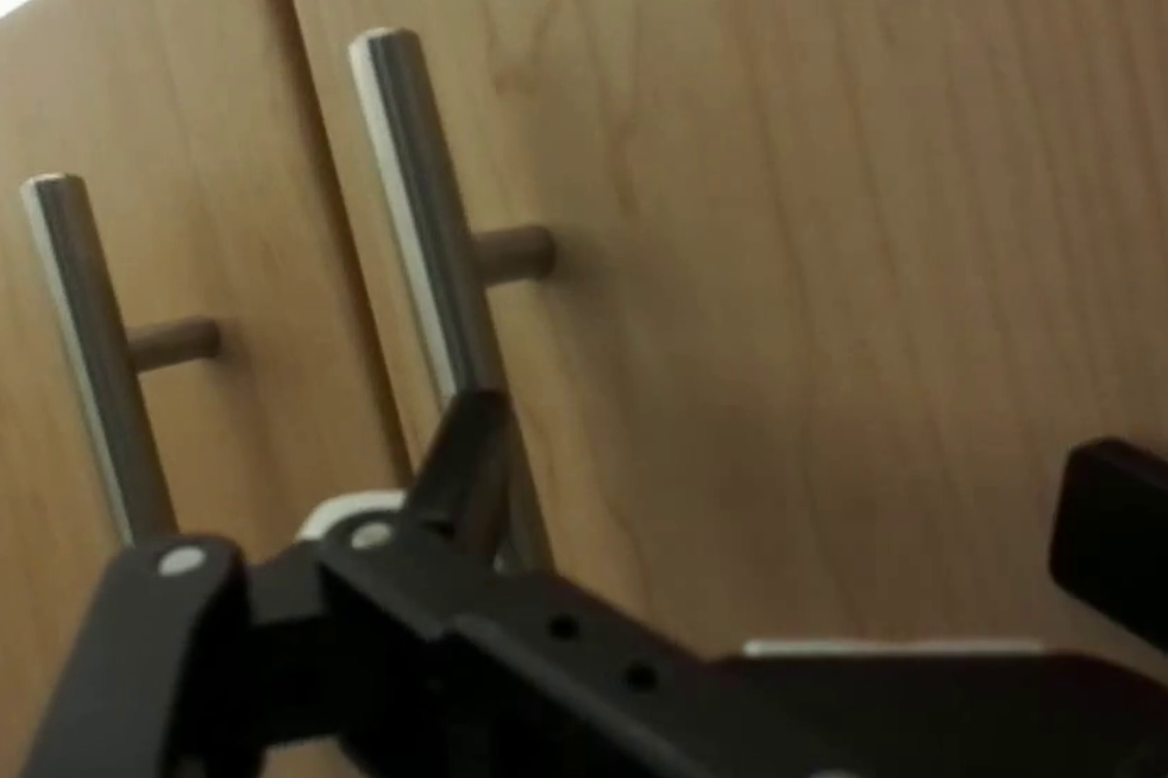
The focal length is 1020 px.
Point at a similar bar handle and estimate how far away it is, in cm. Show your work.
Position in the image: (95, 361)
Endpoints: (70, 364), (217, 324)
Span in pixels = √((217 − 70)² + (364 − 324)²) = 152 px
Physical span ≈ 3.1 cm
Distance = focal length × physical span / span in pixels = 1020 × 3.1 / 152 = 20.8 cm
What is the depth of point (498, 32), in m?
0.18
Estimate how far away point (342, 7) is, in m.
0.20
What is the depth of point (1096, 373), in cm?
14.2
